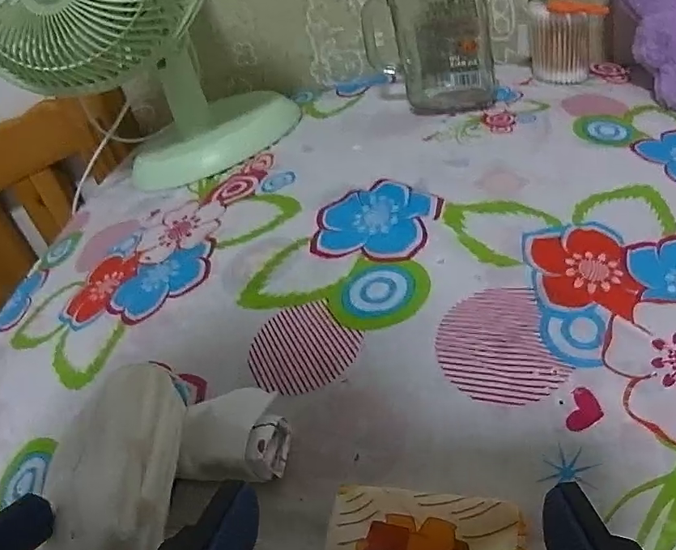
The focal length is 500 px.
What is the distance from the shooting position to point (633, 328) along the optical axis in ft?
0.58

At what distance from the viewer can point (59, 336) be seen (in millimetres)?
287

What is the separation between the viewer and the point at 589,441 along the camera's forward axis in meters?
0.15

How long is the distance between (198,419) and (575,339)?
15.0cm

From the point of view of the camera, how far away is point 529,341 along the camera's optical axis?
0.19m

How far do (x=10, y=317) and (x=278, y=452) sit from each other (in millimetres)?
294

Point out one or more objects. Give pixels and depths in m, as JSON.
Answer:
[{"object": "cloth", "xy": [121, 454], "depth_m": 0.134}]

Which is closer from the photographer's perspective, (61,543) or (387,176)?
(61,543)

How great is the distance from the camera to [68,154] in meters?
0.57

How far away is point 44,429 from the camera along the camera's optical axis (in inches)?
8.84

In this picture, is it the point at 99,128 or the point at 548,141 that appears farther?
the point at 99,128

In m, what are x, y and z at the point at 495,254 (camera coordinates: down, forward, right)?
(-0.011, 0.234, 0.075)

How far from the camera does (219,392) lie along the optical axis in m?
0.21

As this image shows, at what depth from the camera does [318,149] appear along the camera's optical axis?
1.271 ft

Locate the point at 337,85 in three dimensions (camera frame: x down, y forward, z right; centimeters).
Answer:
(-20.6, 51.4, -0.5)

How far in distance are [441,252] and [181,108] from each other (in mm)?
308

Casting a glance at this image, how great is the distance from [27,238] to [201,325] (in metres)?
0.64

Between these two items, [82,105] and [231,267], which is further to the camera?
[82,105]
